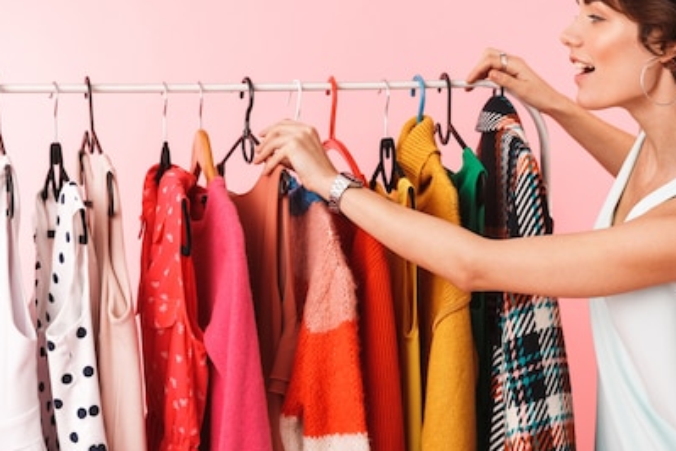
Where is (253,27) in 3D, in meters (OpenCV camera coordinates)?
(-0.24, -0.56, 3.12)

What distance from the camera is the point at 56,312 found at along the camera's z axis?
179 centimetres

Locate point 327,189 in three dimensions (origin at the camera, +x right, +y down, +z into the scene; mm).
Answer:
(-16, -59, 1770)

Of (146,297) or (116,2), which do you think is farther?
(116,2)

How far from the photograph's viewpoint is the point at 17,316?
176 cm

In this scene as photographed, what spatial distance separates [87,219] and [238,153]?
4.61 feet

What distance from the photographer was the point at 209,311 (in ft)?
6.18

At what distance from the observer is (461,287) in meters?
1.74

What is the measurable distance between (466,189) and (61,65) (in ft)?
5.30

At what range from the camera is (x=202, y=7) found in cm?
311

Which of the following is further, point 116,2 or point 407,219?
point 116,2

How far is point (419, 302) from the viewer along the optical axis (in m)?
1.92

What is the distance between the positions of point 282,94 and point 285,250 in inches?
50.7

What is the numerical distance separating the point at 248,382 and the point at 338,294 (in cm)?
20

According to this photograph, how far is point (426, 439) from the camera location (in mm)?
1818

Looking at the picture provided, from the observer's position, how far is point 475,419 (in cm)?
183

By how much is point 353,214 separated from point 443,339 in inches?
10.2

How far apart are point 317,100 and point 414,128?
1.18 meters

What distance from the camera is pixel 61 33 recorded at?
3.11 m

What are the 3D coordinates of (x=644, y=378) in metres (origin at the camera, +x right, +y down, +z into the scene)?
(0.52, 0.26, 1.84)
